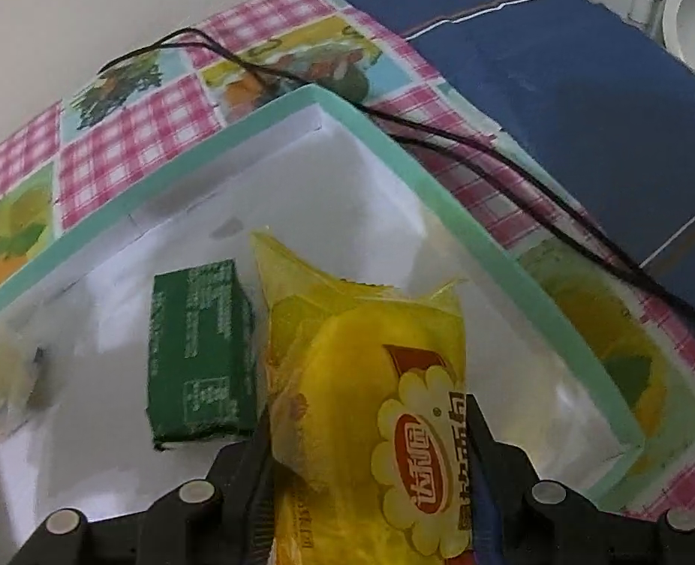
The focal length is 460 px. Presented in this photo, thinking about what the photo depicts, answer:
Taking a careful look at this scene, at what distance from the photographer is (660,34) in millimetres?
323

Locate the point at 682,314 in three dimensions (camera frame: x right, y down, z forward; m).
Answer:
(0.148, 0.014, 0.166)

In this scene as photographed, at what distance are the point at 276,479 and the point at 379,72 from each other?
251 mm

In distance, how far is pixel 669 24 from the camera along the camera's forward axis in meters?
0.252

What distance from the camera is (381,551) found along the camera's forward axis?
80 mm

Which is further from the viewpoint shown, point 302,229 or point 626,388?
point 302,229

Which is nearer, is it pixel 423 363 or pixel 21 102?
pixel 423 363

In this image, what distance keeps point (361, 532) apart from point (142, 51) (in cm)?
40.6

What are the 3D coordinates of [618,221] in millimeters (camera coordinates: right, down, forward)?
(130, -29, 194)

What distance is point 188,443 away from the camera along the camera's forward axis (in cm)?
16.0

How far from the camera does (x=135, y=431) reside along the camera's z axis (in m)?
0.183

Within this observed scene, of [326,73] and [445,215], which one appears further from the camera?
[326,73]

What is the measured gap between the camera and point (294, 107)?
0.234 m

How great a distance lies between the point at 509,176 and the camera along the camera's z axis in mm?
213

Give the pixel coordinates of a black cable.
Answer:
(526, 208)

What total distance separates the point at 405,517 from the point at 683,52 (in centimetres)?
37.7

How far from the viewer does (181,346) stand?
169 millimetres

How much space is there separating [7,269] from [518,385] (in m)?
0.306

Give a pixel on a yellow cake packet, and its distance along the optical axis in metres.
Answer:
[374,431], 0.089 metres
